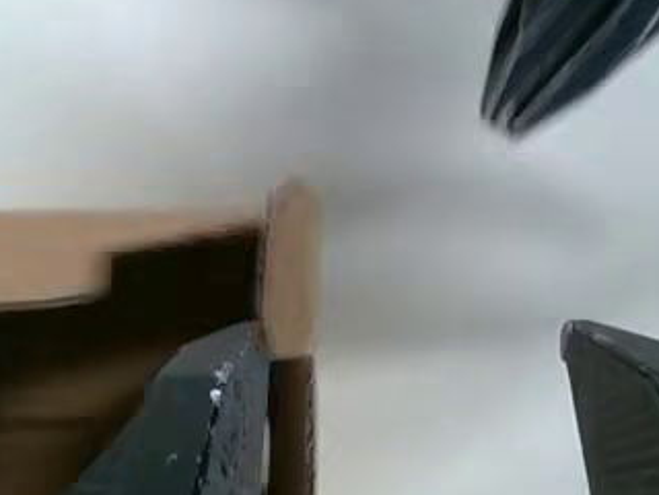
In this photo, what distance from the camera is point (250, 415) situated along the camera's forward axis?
84mm

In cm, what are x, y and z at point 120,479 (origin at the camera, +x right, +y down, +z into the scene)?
(-1.7, 1.9, 6.6)

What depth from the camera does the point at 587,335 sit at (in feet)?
0.31

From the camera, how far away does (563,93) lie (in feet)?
0.44

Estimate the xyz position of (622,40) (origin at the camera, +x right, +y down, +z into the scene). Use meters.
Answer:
(0.045, -0.032, 0.126)

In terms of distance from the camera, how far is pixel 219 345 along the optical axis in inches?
3.40

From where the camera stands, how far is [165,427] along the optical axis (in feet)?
0.23

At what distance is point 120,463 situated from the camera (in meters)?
0.07

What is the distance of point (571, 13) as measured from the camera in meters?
0.12

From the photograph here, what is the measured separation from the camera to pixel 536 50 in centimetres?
12.8

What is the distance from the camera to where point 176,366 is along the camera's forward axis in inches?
3.15
